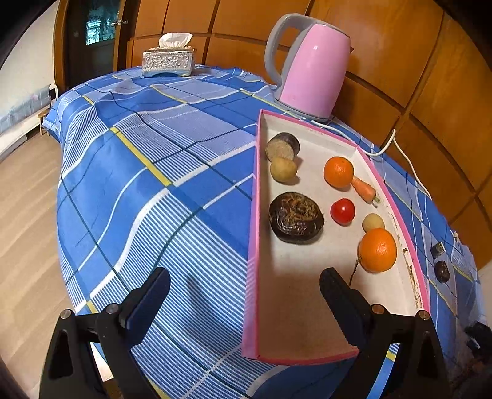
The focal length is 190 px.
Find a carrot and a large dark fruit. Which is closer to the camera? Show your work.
Carrot: at (364, 189), depth ≈ 21.7 cm
Large dark fruit: at (296, 218), depth ≈ 14.1 cm
Compare the depths: 14.1 < 21.7
Closer: large dark fruit
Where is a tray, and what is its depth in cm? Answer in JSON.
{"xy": [291, 326], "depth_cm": 11.0}
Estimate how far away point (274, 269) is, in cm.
13.5
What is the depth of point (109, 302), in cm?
13.4
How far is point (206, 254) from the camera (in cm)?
13.8
